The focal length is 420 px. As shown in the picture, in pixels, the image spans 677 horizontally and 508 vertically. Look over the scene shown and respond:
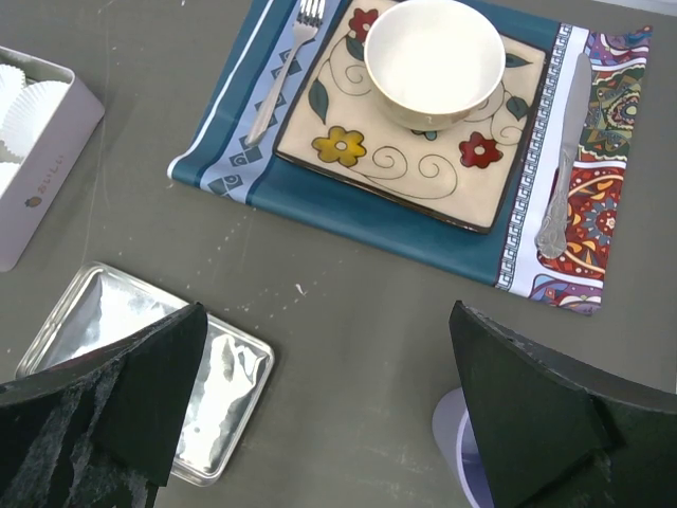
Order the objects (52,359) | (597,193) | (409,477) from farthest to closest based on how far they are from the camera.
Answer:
(597,193)
(52,359)
(409,477)

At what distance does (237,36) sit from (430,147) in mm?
240

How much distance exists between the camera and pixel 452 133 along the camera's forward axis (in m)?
0.39

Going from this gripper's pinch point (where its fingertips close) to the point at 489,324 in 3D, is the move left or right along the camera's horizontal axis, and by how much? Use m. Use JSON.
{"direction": "right", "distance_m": 0.048}

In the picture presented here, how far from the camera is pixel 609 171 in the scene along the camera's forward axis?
1.260 ft

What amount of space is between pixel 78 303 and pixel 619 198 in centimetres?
50.1

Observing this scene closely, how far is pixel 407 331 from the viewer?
356mm

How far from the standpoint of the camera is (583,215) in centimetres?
37.3

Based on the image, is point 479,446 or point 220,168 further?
point 220,168

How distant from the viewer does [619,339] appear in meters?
0.35

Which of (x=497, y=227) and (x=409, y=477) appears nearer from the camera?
(x=409, y=477)

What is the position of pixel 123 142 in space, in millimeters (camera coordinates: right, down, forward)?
(-214, -114, 408)

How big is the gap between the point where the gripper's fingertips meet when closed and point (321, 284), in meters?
0.22

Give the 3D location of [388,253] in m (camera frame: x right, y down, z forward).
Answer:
(0.045, -0.004, 0.374)

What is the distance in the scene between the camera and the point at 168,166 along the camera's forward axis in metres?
0.40

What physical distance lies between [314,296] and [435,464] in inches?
6.57

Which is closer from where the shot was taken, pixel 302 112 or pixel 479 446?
pixel 479 446

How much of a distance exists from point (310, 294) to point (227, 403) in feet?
0.37

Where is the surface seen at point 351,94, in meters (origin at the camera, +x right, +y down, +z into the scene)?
(0.013, -0.158, 0.403)

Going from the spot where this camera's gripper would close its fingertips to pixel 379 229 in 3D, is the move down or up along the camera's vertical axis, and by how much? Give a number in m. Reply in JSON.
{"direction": "up", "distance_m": 0.045}

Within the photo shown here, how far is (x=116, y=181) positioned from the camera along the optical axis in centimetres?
39.7

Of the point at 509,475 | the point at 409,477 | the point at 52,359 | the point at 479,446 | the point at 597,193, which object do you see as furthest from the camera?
the point at 597,193

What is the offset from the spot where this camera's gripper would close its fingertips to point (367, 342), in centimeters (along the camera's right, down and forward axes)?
(2.9, 5.2, 20.5)

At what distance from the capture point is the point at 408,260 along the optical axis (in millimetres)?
372

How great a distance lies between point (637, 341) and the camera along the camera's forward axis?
1.146 feet

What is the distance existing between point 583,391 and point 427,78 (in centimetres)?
32.6

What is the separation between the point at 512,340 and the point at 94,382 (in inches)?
3.87
